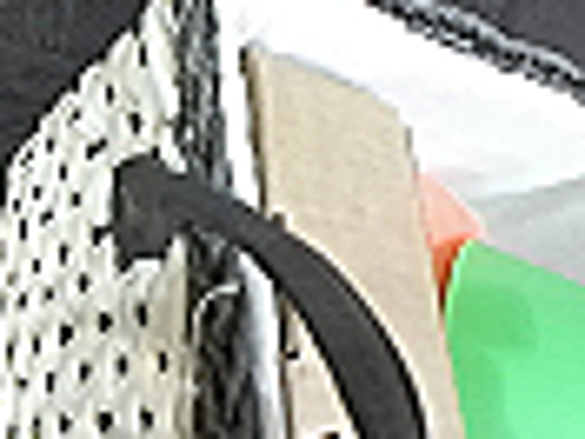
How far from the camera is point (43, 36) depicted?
1.894ft

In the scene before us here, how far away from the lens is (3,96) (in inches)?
21.86

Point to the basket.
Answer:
(109, 362)

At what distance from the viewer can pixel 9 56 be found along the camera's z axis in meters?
0.557

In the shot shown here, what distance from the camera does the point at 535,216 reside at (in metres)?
0.439

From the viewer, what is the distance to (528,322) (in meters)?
0.347

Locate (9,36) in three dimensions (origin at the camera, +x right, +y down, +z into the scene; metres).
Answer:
(-0.275, -0.179, 0.557)

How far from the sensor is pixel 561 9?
3.790 feet

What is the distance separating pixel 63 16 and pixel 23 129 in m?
0.125

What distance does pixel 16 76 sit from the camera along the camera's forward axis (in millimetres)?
563

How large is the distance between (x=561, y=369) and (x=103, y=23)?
20.93 inches

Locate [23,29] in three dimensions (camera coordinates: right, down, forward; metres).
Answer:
(-0.266, -0.187, 0.565)

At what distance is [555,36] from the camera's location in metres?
1.145
